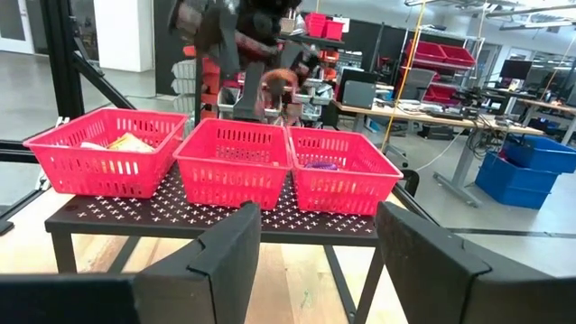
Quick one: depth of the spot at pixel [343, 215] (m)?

Close to 0.32 m.

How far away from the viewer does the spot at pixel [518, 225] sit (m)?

Somewhere near 2.44 m.

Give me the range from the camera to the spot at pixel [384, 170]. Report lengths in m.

About 0.34 m from the camera.

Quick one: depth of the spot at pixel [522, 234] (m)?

Its depth is about 2.31 m.

